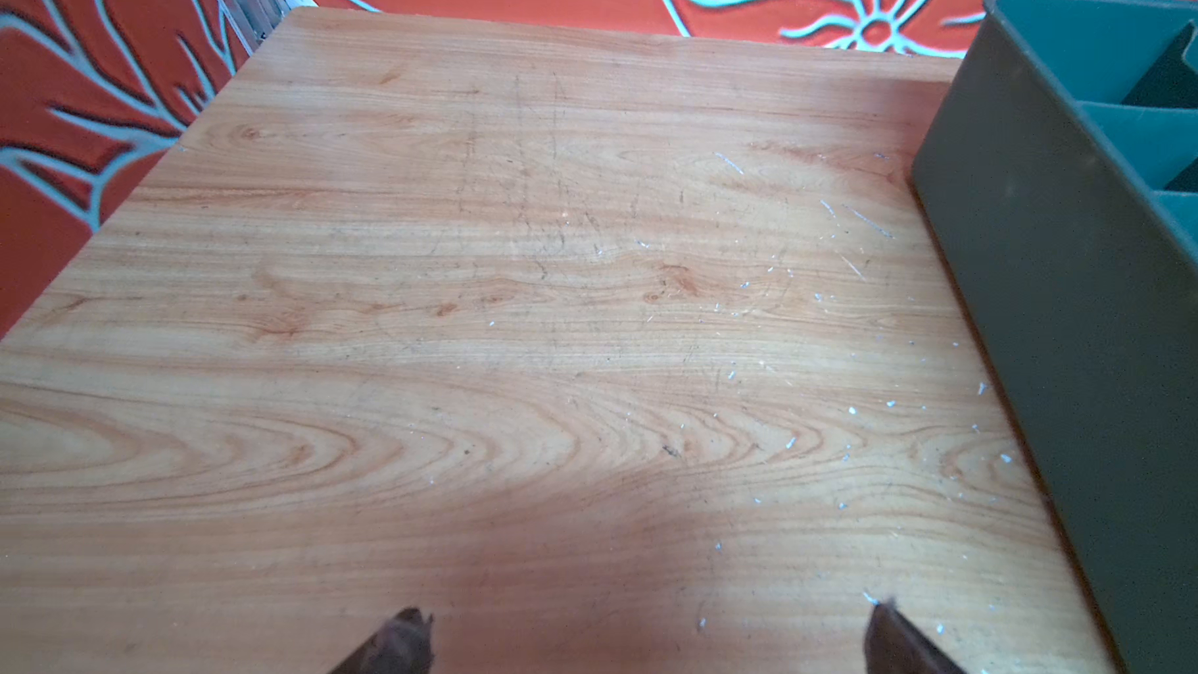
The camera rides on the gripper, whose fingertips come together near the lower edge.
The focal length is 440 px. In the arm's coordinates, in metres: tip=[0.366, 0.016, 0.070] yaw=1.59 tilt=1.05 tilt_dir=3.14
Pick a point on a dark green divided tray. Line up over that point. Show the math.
Dark green divided tray: pixel (1089, 165)
Going straight down, the gripper lands at: (629, 653)
Offset right in the image: about 0.157 m
Offset up in the image: about 0.131 m
Image right, in the arm's axes = (cos(yaw), sin(yaw)) = (cos(1.59), sin(1.59)) = (-0.019, 1.000)
Image up, in the arm's axes = (-sin(yaw), cos(yaw)) = (-1.000, -0.019)
Move = offset right * image right + offset up * image up = 0.157 * (-0.019, 1.000) + 0.131 * (-1.000, -0.019) = (-0.134, 0.155) m
New position = tip + move = (0.366, 0.016) + (-0.134, 0.155) = (0.232, 0.171) m
Length of the move = sqrt((-0.134)^2 + 0.155^2) = 0.205 m
Lined up to begin with (within 0.02 m)? 0.205 >= 0.02, so no
